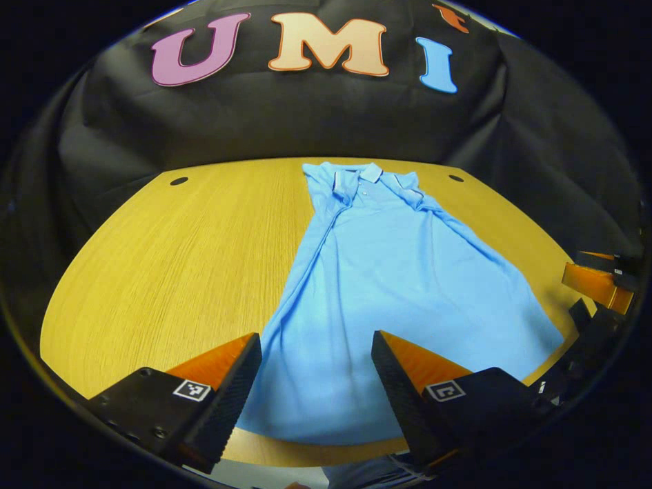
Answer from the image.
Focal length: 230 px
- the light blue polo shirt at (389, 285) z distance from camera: 0.246 m
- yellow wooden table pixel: (175, 257)
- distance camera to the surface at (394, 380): 0.094 m
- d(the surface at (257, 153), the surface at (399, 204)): 0.452 m
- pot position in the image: not in this picture
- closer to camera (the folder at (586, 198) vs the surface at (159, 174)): can't see any folder
